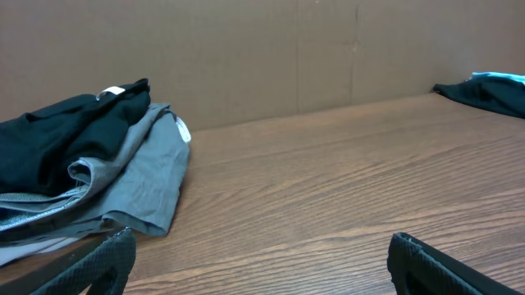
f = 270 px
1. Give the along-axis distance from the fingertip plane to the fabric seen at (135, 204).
Approximately 17.7 centimetres
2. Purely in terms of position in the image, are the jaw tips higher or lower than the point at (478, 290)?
Higher
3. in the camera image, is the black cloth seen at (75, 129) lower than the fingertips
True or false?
False
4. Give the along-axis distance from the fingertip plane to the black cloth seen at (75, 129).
Approximately 20.2 centimetres
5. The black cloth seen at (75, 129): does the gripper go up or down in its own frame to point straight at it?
Down
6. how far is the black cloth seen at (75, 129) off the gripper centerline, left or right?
Left 20.9 centimetres
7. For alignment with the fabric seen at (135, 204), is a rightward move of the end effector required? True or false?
False
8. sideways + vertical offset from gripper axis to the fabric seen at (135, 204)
Left 14.8 centimetres and down 12.2 centimetres
